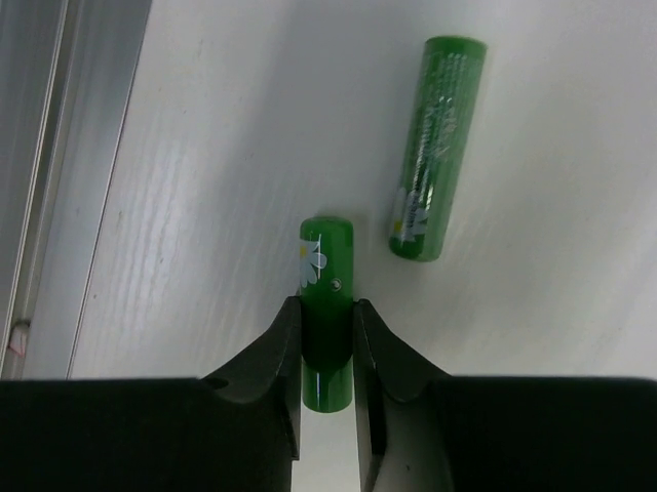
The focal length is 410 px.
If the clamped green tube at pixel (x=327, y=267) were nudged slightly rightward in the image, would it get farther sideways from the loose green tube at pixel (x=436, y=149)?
no
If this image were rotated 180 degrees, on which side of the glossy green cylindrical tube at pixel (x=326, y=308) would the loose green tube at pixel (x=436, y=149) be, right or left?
left
